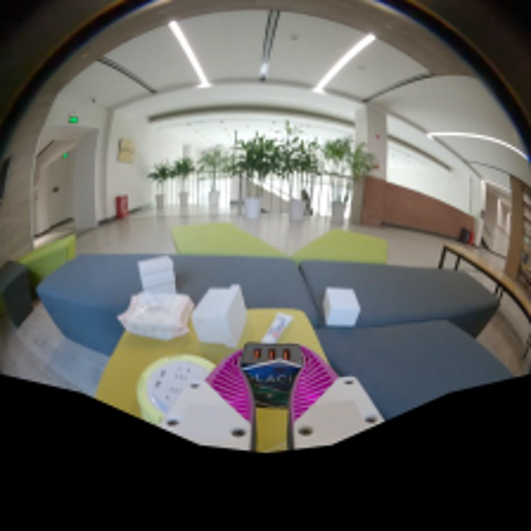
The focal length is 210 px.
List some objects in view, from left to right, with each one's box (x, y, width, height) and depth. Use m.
- wooden table: [95, 308, 232, 145]; 0.305 m
- red fire extinguisher box: [116, 194, 12, 24]; 4.054 m
- white tissue pack: [119, 292, 75, 47]; 0.371 m
- white tissue pack: [137, 256, 38, 38]; 0.539 m
- green potted plant: [147, 161, 26, 48]; 5.291 m
- yellow-green chair: [171, 223, 116, 35]; 1.190 m
- green potted plant: [173, 156, 21, 50]; 5.337 m
- white box: [192, 284, 55, 62]; 0.343 m
- green potted plant: [197, 145, 33, 61]; 5.428 m
- green potted plant: [235, 133, 45, 85]; 3.520 m
- white tube: [261, 313, 33, 31]; 0.410 m
- green potted plant: [277, 121, 29, 99]; 3.560 m
- green potted plant: [289, 140, 33, 80]; 3.668 m
- yellow-green chair: [292, 230, 97, 33]; 1.207 m
- white box: [322, 287, 38, 40]; 0.489 m
- green potted plant: [322, 137, 29, 88]; 3.596 m
- green potted plant: [348, 142, 29, 81]; 3.628 m

